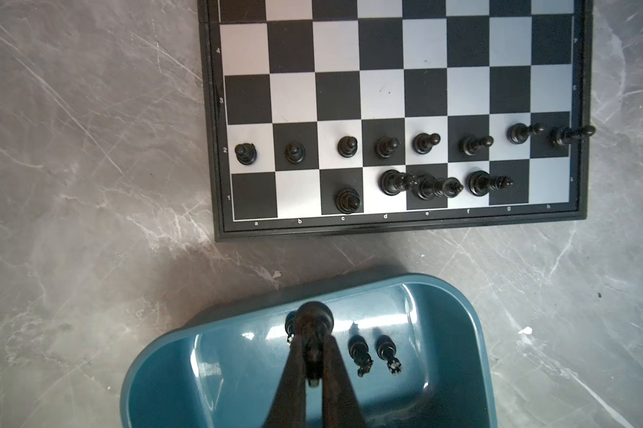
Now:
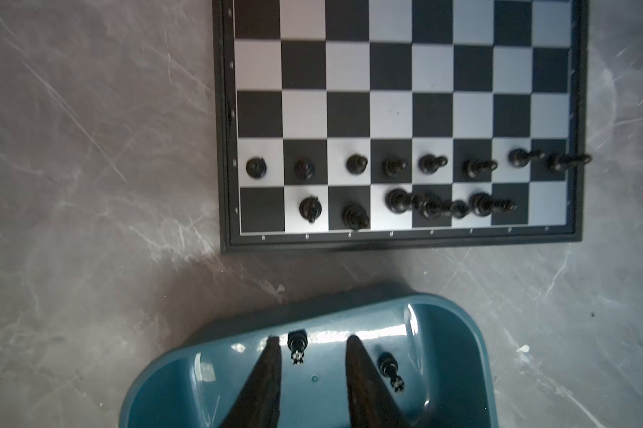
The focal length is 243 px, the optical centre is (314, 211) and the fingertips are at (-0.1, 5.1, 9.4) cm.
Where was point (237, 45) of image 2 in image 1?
[223, 30]
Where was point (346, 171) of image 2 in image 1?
[338, 154]
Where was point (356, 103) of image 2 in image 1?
[345, 84]
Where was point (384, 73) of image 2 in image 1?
[374, 51]
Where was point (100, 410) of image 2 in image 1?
[109, 393]
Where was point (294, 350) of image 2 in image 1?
[290, 334]
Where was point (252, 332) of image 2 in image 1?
[247, 314]
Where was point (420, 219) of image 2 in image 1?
[415, 200]
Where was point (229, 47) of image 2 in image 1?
[215, 32]
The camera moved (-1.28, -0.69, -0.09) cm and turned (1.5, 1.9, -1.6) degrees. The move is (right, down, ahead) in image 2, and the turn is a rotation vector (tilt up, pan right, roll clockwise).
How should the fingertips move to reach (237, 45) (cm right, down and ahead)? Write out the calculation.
Same point in image 1: (223, 30)
Lens distortion: small
Corrected for the turn = (223, 30) rotated by (-1.5, -1.9, 1.6) degrees = (221, 35)
Shift in x = 221 - 237 = -16 px
Pixels from centre = 221 - 314 = -93 px
Depth = (focal length * move right - pixels from centre * move ahead) / shift = (243 * (-1.28) - (-93) * (-0.09)) / (-16) = (-311.04 - 8.37) / (-16) = -319.41 / (-16) = 20.0 cm
Right of the camera ~ -6.3 cm
Down from the camera ~ -12.9 cm
Offset = (right, down, depth) - fingertips = (-6.3, -12.9, 20.0) - (-0.1, 5.1, 9.4) = (-6.2, -18.0, 10.6) cm
If I closed now, would that point be between the fingertips? no
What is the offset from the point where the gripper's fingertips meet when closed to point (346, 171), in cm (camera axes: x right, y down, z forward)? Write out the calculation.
Same point in image 1: (338, 154)
Lens distortion: small
Corrected for the turn = (338, 154) rotated by (-1.5, -1.9, 1.6) degrees = (331, 161)
Shift in x = 331 - 346 = -15 px
Pixels from centre = 331 - 314 = 17 px
Depth = (focal length * move right - pixels from centre * move ahead) / shift = (243 * (-1.28) - 17 * (-0.09)) / (-15) = (-311.04 - (-1.53)) / (-15) = -309.51 / (-15) = 20.6 cm
Right of the camera ~ 2.7 cm
Down from the camera ~ -3.2 cm
Offset = (right, down, depth) - fingertips = (2.7, -3.2, 20.6) - (-0.1, 5.1, 9.4) = (2.8, -8.3, 11.2) cm
If I closed now, would that point be between the fingertips? no
